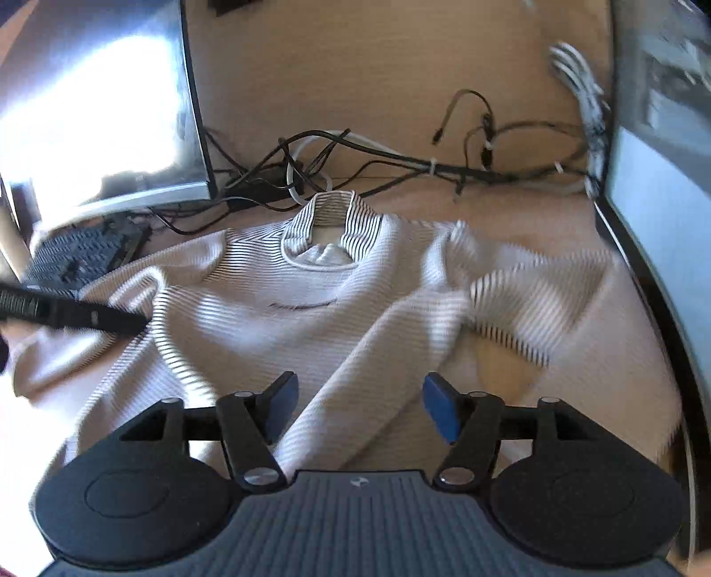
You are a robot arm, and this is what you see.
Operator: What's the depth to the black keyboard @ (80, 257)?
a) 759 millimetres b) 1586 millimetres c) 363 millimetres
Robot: c)
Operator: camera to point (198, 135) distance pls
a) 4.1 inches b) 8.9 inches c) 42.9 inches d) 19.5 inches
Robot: b)
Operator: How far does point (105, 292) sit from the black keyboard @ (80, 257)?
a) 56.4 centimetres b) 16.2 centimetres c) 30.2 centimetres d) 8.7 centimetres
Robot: b)
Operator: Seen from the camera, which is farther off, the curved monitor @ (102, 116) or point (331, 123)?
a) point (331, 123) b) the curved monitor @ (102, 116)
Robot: a)
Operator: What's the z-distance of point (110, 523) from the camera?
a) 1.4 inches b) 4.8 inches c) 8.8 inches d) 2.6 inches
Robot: a)
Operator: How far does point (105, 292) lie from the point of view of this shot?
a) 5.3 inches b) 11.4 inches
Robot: b)
